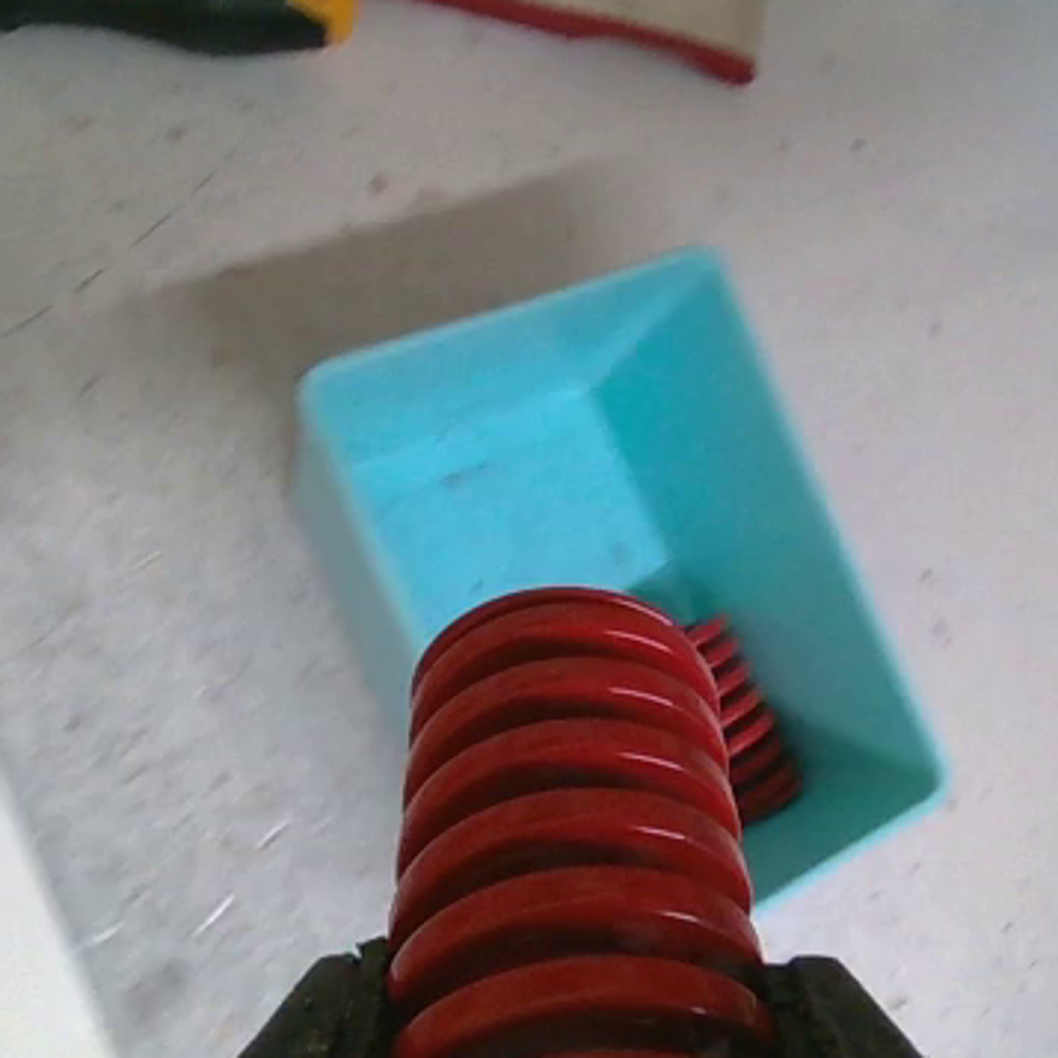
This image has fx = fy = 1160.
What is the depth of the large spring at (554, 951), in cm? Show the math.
Actual size ≈ 2.7 cm
Endpoints: (395, 951), (760, 951)
Apparent size = 760 − 395 = 365 px
Depth = focal length × actual size / apparent size = 1160 × 2.7 / 365 = 8.6 cm
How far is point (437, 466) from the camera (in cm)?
31.4
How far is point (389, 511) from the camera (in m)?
0.307
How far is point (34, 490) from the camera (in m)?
0.276
